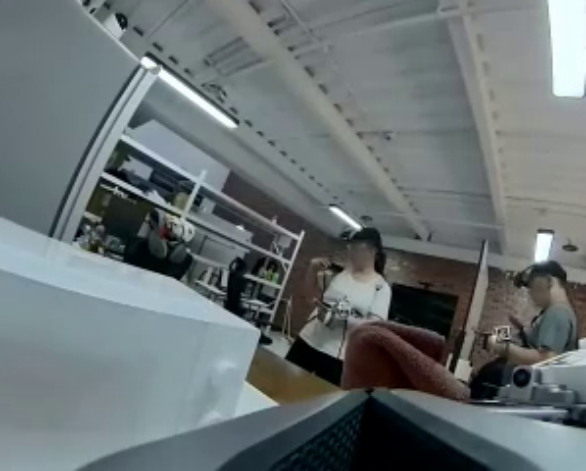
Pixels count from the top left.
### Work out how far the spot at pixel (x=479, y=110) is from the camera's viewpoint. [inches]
Depth: 71.8 in.

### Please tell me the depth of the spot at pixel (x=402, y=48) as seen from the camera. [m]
Roughly 1.884 m.

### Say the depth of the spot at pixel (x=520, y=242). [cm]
Approximately 380.4 cm.

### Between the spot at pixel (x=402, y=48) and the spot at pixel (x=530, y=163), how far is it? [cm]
roughly 170.9 cm

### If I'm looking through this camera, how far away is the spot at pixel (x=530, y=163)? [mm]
About 2271 mm from the camera.

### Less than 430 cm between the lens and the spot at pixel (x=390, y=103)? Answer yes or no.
Yes.

